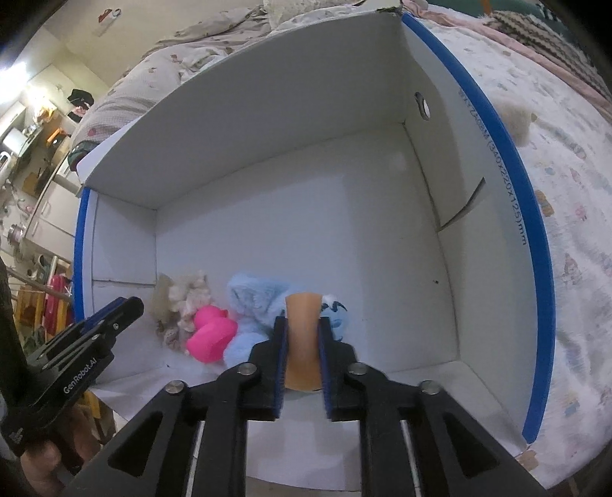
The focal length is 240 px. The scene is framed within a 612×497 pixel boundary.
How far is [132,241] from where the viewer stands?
0.238 meters

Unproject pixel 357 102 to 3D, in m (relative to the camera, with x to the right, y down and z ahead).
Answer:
(0.043, -0.132, 0.155)

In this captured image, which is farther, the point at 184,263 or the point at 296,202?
the point at 184,263

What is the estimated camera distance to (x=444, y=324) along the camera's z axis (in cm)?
15.6

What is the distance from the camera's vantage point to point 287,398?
0.155 metres

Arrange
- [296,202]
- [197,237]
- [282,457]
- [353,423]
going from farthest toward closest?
1. [197,237]
2. [296,202]
3. [353,423]
4. [282,457]

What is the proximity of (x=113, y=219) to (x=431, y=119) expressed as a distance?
13.06 inches

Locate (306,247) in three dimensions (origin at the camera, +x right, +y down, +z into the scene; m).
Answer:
(0.002, -0.015, 0.199)

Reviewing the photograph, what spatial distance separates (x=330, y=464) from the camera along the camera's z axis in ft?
0.257

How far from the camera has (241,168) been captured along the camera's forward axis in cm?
23.1

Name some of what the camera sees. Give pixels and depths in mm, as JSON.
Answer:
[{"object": "soft orange-and-white toy", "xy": [303, 344], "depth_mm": 121}, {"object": "white box", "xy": [344, 229], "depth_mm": 190}, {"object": "pink duck", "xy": [210, 337], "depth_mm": 168}]

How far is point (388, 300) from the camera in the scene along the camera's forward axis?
173 millimetres

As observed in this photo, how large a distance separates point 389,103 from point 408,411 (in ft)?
0.683

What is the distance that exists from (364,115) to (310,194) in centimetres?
8.8

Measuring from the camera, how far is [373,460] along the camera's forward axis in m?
0.041

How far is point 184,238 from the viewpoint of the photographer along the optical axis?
252mm

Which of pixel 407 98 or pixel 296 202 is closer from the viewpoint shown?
pixel 407 98

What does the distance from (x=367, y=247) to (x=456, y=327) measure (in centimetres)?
9.8
